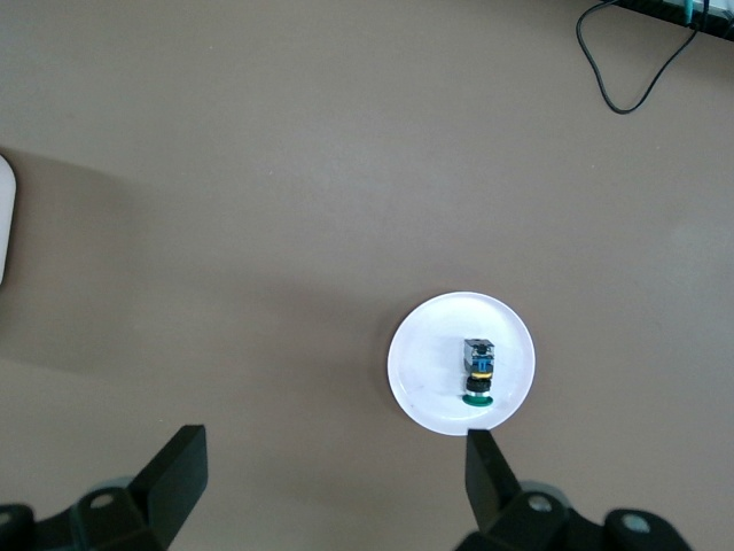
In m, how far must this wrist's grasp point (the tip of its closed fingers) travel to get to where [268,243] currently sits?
0.42

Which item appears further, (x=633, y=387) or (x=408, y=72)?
(x=633, y=387)

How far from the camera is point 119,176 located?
540 mm

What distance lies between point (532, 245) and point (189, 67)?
0.47 meters

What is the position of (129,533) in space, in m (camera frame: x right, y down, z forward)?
(-0.052, 0.055, 0.095)

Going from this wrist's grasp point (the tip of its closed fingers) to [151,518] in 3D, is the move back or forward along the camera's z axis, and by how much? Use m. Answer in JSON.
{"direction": "back", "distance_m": 0.051}

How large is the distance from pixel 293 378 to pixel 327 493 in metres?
0.16

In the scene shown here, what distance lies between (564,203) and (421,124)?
0.20m

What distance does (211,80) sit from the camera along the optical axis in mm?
531

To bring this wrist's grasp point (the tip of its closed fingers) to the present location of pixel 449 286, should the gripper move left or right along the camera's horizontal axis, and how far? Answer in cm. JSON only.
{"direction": "right", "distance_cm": 11.1}

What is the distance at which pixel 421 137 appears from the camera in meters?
0.54

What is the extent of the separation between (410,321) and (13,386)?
0.52 meters

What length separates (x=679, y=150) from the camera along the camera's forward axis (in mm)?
551

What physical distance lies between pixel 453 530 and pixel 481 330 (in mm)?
279

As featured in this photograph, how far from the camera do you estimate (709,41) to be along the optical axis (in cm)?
53.8

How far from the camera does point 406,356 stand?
564mm

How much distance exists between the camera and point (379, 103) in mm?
538

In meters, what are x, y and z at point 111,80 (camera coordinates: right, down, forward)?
(-0.310, -0.236, 0.529)

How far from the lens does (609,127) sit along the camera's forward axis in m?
0.55

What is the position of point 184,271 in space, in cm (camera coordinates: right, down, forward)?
(-23.3, -0.7, 55.4)

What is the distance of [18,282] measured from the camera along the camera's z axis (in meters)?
0.55

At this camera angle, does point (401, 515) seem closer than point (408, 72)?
No

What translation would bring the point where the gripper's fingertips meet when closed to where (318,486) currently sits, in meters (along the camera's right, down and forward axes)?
(-0.058, 0.217, 0.422)

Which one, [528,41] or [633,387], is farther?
[633,387]

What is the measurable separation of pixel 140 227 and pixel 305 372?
27.4cm
